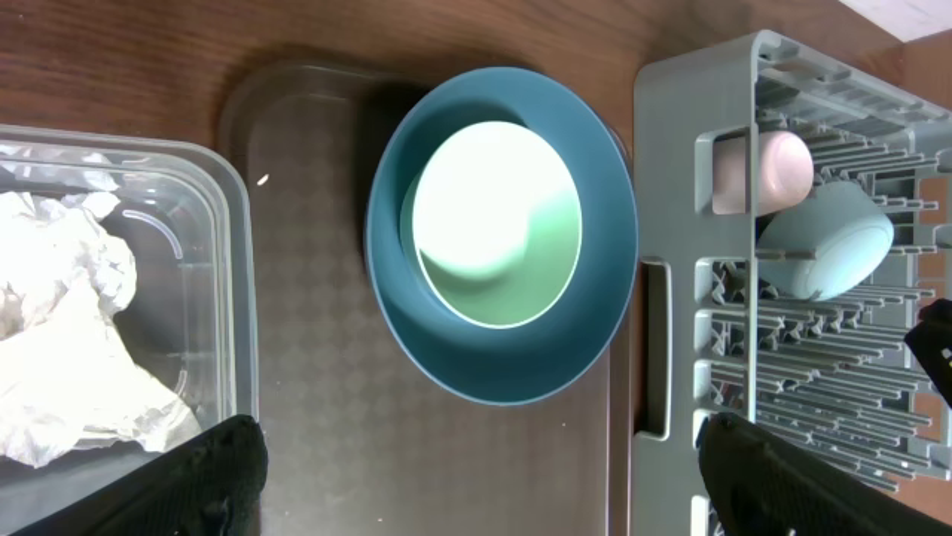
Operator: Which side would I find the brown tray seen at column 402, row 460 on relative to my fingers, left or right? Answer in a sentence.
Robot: The lateral correction needed for the brown tray seen at column 402, row 460 is to the left.
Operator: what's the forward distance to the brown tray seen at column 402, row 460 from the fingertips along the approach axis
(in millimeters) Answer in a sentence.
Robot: Looking down the gripper's axis, the fingertips are behind the brown tray seen at column 402, row 460 by 150 mm.
